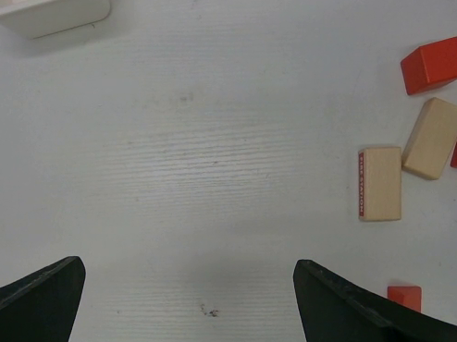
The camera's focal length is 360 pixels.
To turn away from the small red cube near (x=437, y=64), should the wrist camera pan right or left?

left

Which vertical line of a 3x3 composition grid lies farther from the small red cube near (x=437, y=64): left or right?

left

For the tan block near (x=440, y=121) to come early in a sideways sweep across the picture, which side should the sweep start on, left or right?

right

